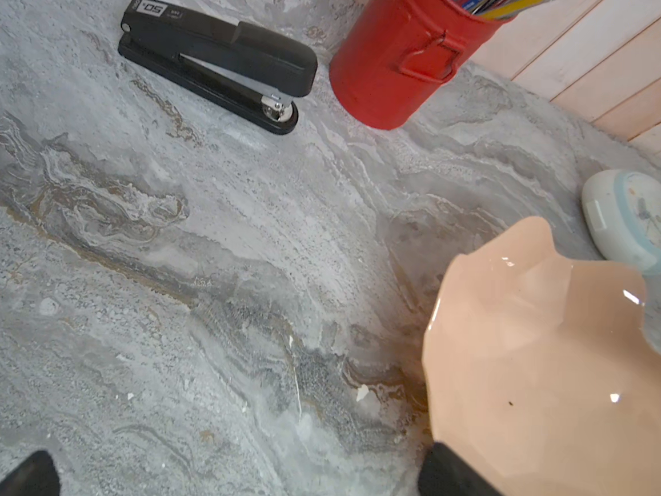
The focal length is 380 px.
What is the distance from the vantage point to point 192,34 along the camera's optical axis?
0.855ft

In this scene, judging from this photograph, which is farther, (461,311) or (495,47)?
(495,47)

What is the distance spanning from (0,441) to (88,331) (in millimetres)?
67

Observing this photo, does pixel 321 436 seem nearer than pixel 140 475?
No

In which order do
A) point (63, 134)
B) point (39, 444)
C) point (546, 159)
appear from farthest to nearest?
point (546, 159)
point (63, 134)
point (39, 444)

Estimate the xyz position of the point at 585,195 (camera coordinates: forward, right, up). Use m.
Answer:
(0.477, 0.254, 0.051)

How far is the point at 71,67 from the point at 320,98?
8.23 inches

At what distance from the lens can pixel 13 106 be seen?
22.0cm

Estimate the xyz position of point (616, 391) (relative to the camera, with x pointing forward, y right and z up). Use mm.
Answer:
(367, 216, -106)

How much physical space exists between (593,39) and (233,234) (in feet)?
1.540

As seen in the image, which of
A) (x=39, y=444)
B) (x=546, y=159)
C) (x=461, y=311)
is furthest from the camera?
(x=546, y=159)

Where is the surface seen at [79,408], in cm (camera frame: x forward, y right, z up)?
(19.1, -14.2, -8.6)

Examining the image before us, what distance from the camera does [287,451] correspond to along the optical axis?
0.806 feet

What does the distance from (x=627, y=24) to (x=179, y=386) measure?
0.567 metres

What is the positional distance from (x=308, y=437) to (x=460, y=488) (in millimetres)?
189

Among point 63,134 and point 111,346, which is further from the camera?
point 63,134

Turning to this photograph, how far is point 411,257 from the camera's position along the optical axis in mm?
350

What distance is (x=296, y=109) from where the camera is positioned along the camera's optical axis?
332 mm

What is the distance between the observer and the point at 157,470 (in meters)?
0.204

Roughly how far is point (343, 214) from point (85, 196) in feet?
0.651

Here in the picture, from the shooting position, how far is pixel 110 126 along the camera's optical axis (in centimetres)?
25.1

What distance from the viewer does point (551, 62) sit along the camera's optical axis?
1.752 feet

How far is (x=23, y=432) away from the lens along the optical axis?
174mm
